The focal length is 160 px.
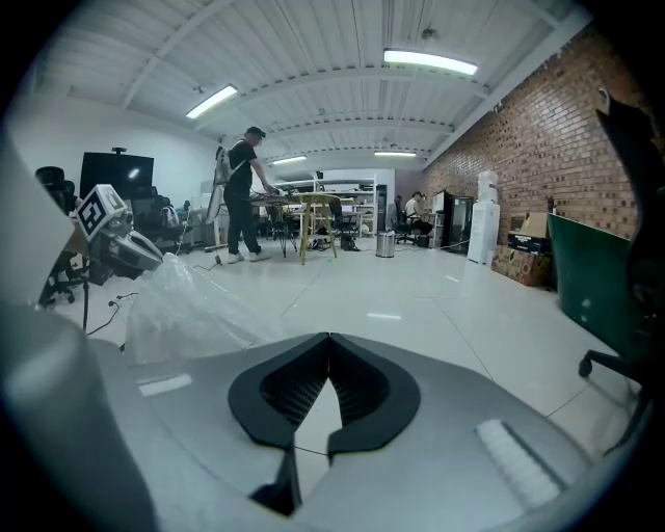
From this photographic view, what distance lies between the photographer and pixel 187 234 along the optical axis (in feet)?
8.677

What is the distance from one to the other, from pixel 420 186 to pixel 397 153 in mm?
1549

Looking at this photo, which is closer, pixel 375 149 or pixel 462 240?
pixel 462 240

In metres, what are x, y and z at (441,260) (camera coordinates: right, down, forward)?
(1.461, -0.012, 1.848)

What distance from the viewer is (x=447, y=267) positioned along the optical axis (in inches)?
58.95

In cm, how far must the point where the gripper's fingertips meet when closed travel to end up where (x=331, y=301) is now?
74.9

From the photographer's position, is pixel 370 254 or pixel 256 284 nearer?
pixel 256 284

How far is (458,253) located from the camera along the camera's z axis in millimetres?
2357

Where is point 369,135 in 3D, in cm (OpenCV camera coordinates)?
(101.5, -339.6, 350.4)

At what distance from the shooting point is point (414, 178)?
4703mm

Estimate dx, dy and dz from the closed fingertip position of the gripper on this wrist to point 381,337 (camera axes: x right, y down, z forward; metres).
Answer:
(0.199, 0.238, 0.444)

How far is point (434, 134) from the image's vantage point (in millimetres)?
2884

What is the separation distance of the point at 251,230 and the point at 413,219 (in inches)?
124.47

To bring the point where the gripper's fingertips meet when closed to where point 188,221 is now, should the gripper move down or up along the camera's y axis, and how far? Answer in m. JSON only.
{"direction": "up", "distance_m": 0.774}

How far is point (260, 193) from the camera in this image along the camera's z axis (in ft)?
5.872

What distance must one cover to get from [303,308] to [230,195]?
149.6cm

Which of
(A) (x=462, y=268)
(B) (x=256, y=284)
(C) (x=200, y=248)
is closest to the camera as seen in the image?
(B) (x=256, y=284)

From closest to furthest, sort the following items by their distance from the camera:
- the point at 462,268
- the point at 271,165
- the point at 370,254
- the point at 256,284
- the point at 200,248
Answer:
the point at 256,284 → the point at 462,268 → the point at 370,254 → the point at 200,248 → the point at 271,165

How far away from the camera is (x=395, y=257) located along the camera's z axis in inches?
79.02

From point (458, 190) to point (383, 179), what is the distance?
2951 millimetres

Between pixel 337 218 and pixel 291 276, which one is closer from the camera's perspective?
pixel 291 276

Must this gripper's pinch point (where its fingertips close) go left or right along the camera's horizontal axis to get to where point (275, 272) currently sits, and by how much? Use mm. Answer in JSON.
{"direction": "left", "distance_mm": 487}

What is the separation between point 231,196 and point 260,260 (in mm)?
791

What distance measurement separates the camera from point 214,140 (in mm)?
2854

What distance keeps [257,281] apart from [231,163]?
1327 millimetres

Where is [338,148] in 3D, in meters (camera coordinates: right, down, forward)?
(0.203, -3.576, 4.316)

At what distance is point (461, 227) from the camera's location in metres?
2.232
